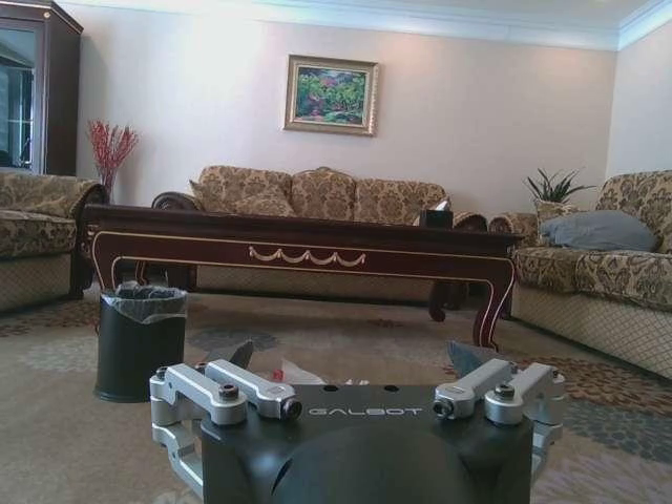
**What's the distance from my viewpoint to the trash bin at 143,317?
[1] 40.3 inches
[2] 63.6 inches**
[1]

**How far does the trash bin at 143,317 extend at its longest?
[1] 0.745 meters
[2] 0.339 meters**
[2]

